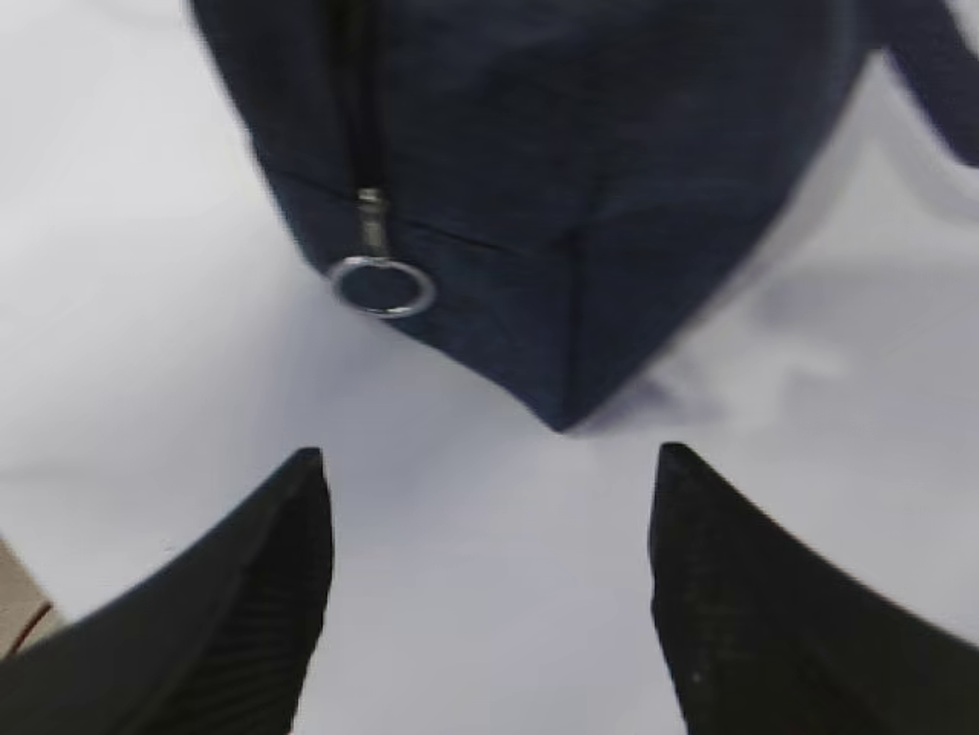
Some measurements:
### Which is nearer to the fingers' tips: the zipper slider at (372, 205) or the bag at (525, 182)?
the bag

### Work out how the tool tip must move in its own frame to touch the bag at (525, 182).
right: 1.0 cm, then up: 3.7 cm, then forward: 6.4 cm

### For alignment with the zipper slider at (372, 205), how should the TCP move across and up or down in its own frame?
left: 2.8 cm, then up: 2.3 cm

